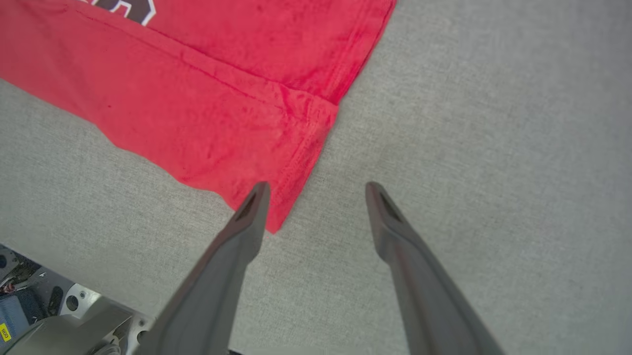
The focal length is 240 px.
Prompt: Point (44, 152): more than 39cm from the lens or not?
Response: no

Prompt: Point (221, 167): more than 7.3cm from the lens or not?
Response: yes

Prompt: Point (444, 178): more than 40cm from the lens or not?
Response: no

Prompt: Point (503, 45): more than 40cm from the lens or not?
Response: no

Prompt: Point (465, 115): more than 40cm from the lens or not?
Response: no

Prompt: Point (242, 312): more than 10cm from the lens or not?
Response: yes

